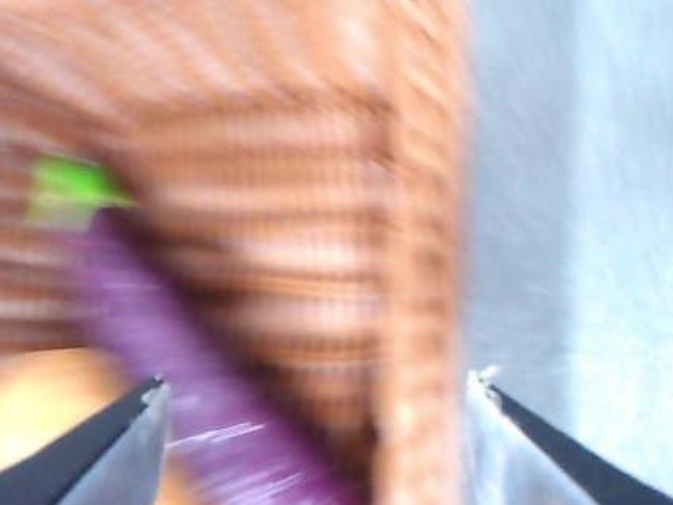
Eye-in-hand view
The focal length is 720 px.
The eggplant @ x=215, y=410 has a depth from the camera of 0.212 m.
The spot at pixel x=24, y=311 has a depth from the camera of 0.267 m.
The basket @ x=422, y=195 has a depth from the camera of 0.179 m.
